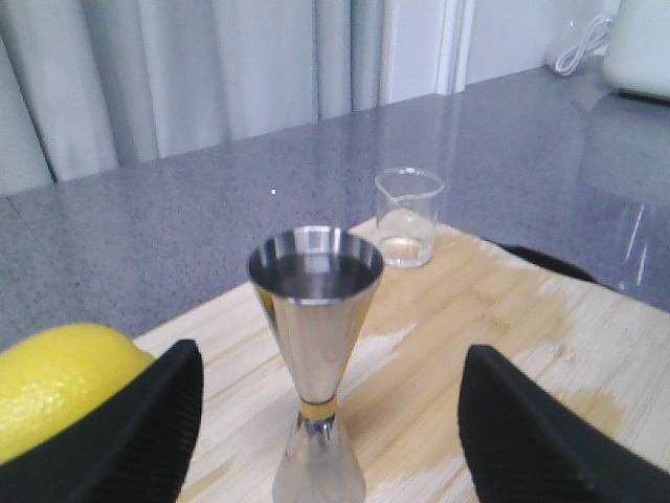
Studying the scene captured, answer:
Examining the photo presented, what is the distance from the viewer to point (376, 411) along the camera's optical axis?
269 mm

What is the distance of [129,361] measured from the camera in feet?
0.725

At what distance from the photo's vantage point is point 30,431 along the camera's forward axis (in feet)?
0.612

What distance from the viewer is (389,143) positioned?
689 millimetres

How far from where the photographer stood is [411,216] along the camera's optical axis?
361 millimetres

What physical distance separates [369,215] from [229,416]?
27.8 cm

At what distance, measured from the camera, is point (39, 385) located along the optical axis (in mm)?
197

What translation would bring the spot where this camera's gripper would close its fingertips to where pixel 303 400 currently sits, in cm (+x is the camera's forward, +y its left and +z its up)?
(8.4, 1.2, -3.3)

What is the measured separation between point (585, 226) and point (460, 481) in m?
0.331

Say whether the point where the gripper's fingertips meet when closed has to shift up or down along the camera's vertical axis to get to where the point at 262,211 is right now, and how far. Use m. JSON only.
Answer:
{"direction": "up", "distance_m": 0.052}

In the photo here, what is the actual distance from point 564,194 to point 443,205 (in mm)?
138

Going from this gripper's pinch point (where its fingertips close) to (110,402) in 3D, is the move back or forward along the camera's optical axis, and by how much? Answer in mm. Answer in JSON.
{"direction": "back", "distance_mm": 33}

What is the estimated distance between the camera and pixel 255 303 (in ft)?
1.144

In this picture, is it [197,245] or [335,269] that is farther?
[197,245]

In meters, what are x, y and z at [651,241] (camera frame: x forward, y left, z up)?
(0.467, -0.283, -0.010)

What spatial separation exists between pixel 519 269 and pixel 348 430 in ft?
0.646

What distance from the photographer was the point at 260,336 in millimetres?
320

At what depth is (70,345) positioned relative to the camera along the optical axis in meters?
0.213

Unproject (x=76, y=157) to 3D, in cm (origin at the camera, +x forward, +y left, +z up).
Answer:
(56.9, 28.3, 7.9)

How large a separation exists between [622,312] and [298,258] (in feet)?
0.840

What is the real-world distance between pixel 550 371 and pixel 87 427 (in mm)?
275

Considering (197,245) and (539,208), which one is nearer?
(197,245)

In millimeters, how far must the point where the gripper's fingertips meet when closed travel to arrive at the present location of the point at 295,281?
75

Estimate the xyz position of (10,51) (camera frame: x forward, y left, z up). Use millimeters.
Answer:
(506, 316, 173)

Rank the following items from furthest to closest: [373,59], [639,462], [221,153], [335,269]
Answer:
[373,59] → [221,153] → [335,269] → [639,462]

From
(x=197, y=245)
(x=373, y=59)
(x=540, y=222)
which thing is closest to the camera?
(x=197, y=245)

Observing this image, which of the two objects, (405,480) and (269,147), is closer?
(405,480)
